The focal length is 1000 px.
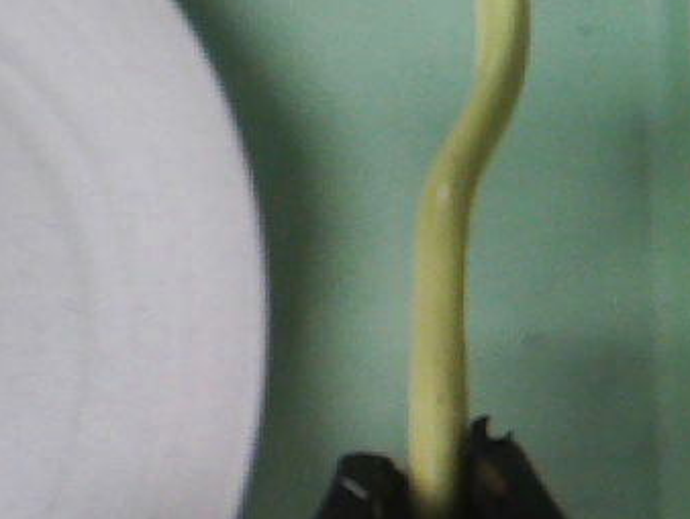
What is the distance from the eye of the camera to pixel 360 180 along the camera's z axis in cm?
20.5

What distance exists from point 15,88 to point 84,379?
61 mm

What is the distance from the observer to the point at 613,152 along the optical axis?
202 millimetres

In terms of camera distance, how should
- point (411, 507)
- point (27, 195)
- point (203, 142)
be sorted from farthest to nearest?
point (27, 195) → point (203, 142) → point (411, 507)

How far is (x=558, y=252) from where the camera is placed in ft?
0.65

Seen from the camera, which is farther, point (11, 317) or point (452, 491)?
point (11, 317)

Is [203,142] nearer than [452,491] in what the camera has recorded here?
No

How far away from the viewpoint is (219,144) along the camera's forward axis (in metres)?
0.18

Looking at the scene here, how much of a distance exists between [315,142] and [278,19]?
0.093 ft

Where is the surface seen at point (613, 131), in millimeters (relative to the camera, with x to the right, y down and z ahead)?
(55, -26, 203)

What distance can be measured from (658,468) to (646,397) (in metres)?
0.01

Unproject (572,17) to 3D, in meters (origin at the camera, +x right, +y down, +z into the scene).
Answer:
(0.048, -0.051, 0.209)

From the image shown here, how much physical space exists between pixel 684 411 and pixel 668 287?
0.080 feet

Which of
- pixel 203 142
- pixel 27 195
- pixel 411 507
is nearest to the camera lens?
pixel 411 507

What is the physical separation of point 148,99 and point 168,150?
1.1 cm

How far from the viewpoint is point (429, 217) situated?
0.12 metres

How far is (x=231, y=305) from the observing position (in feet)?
0.59

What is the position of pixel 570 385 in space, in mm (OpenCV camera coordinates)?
(44, 24, 194)

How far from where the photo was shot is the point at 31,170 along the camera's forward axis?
0.677ft

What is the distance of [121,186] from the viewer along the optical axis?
20.0 centimetres

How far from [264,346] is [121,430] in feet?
0.13

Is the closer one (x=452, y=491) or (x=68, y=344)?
(x=452, y=491)

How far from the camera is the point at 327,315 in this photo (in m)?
0.20
